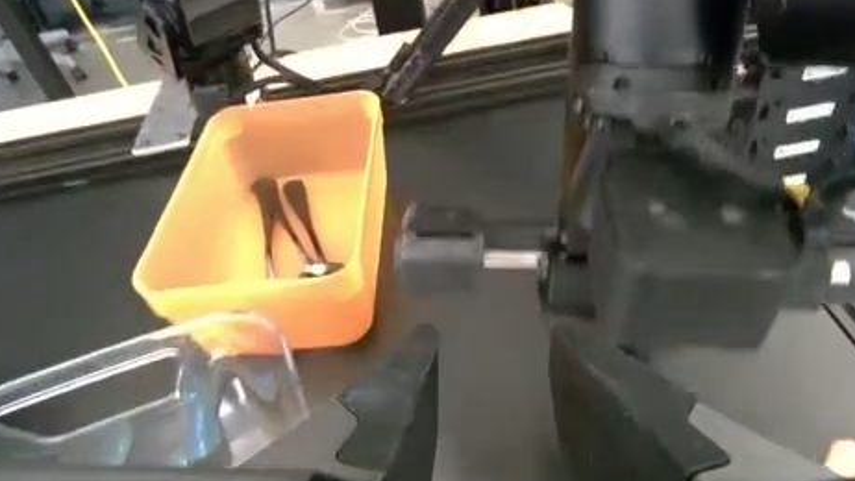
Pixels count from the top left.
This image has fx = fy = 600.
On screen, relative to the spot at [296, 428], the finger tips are higher.
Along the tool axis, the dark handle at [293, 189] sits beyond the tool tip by 14.2 in.
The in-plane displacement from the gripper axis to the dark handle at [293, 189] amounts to 4.9 in to the left and 2.6 in down.
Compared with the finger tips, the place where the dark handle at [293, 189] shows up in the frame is higher.
